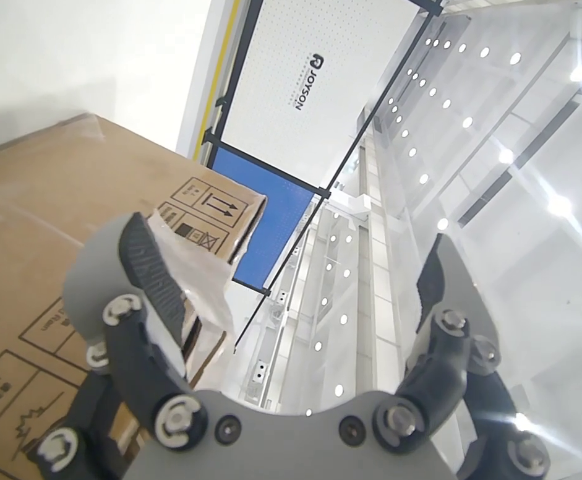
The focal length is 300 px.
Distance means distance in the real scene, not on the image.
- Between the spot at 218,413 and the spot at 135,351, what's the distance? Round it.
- 3 cm
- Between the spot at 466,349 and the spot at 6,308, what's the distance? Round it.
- 17 cm
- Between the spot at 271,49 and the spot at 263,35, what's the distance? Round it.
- 10 cm
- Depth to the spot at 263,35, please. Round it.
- 191 cm
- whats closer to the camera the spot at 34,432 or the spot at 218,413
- the spot at 218,413
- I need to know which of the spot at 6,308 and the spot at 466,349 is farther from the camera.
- the spot at 6,308
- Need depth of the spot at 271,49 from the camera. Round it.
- 195 cm
